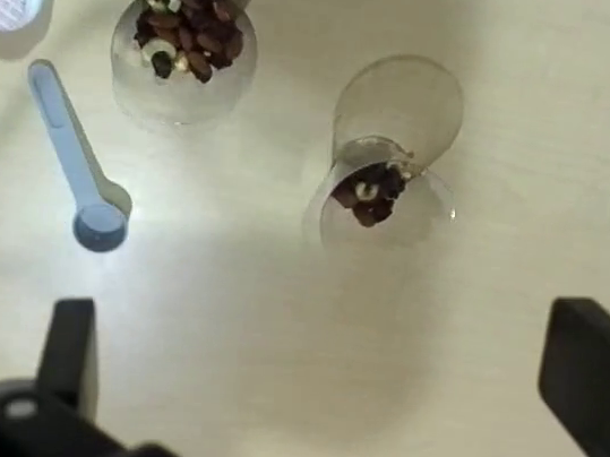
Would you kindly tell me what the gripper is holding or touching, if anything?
The gripper doesn't appear to be holding or touching anything.
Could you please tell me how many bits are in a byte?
Eight bits
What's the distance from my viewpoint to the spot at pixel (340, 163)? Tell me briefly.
Looks like 0.614 meters.
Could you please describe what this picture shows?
A pale tabletop seen from above holds clear containers with nuts and dried pieces in them and a light blue measuring spoon, with dark gripper fingers at the lower edges.
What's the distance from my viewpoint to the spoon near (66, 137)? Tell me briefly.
Approximately 0.569 meters.
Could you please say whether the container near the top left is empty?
No, it has nuts and dark dried pieces in it.
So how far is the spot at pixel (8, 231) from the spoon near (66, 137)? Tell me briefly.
Best guess: 0.098 meters.
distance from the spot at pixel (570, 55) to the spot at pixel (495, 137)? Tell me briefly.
About 0.071 meters.
